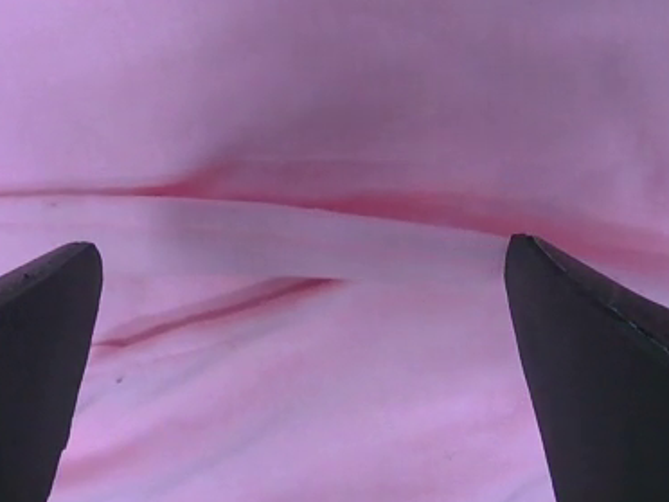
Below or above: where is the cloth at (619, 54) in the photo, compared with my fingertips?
above

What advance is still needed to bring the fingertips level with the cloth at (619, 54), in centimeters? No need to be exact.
4

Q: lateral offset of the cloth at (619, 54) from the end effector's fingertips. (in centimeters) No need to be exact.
right 7

